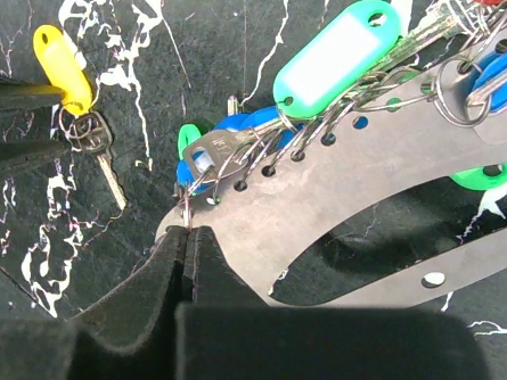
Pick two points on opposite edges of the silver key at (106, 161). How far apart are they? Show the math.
Real span ≈ 5.0 cm
Endpoints: (84, 116), (127, 203)
Span in the image = √((127 − 84)² + (203 − 116)²) = 97 px
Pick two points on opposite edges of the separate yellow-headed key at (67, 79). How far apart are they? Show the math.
Real span ≈ 4.9 cm
Endpoints: (40, 26), (85, 113)
Span in the image = √((85 − 40)² + (113 − 26)²) = 98 px
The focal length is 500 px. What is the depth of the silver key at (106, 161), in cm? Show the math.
Depth = focal length × real span / span in the image = 500 × 5.0 / 97 = 25.8 cm
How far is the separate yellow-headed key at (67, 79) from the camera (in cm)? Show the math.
Depth = focal length × real span / span in the image = 500 × 4.9 / 98 = 25.0 cm
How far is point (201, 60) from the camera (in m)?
0.209
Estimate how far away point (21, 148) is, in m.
0.252
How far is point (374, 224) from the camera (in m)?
0.194
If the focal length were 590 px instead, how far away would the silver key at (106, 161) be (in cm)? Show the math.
Depth = focal length × real span / span in the image = 590 × 5.0 / 97 = 30.4 cm
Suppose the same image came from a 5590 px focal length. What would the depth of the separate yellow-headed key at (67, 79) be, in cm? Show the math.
Depth = focal length × real span / span in the image = 5590 × 4.9 / 98 = 279.5 cm
